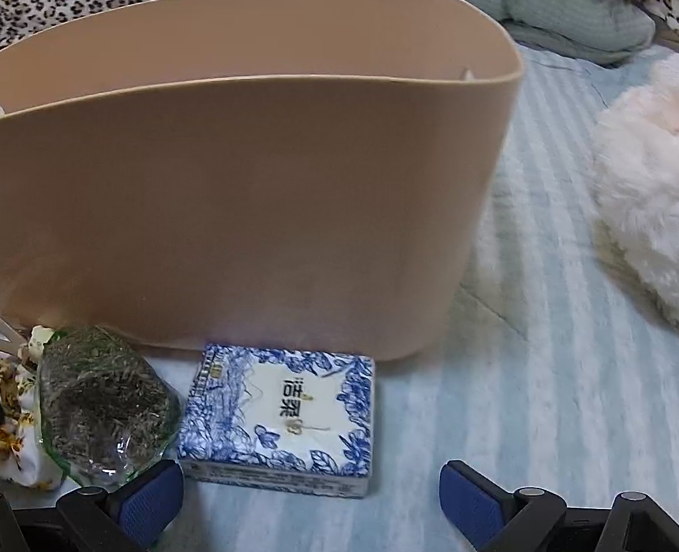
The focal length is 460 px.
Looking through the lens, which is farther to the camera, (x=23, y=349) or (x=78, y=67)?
(x=78, y=67)

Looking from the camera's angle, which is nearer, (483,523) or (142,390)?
(483,523)

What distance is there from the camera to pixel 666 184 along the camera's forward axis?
17.4 centimetres

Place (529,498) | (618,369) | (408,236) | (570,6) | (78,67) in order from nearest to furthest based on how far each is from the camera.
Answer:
(529,498) < (408,236) < (618,369) < (78,67) < (570,6)

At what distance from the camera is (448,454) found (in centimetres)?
15.5

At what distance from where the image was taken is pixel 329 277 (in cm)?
14.0

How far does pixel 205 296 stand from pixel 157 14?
0.745 ft

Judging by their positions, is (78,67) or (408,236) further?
(78,67)

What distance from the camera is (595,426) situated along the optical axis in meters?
0.163

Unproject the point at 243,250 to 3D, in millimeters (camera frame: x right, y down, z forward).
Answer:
(-27, -8, 133)

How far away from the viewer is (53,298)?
0.517 feet

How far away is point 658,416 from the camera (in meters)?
0.166

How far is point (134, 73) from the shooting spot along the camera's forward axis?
0.935ft

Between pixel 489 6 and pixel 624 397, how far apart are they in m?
0.645

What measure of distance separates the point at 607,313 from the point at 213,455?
0.639ft

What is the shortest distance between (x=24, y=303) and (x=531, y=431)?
212mm

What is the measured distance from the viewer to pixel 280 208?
121mm

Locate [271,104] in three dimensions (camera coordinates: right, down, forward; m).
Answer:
(-0.015, -0.039, 0.099)

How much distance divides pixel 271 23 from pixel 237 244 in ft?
0.653

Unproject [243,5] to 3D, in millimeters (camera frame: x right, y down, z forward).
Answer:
(-57, -174, 254)

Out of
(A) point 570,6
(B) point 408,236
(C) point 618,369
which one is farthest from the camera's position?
(A) point 570,6

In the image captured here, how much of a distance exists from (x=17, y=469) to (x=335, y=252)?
0.135m

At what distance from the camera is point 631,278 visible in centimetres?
22.8
